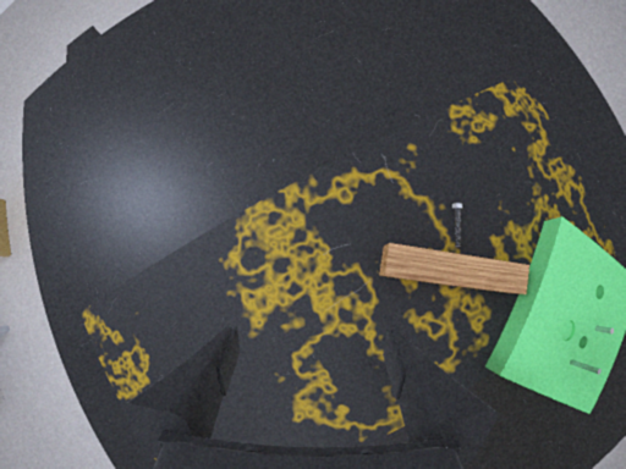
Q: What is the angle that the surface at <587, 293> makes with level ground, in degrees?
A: 0
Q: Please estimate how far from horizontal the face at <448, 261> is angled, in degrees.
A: 0
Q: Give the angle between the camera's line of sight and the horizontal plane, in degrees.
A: 82
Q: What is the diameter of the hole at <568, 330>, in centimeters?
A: 2
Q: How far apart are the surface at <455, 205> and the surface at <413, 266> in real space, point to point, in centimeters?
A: 7
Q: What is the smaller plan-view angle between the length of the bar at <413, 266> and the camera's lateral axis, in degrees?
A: 9
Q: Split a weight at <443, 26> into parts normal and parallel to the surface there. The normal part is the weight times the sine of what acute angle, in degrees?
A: 90
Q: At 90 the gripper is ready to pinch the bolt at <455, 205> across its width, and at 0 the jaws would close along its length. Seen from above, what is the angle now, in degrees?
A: 88
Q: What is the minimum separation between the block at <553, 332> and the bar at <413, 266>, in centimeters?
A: 1
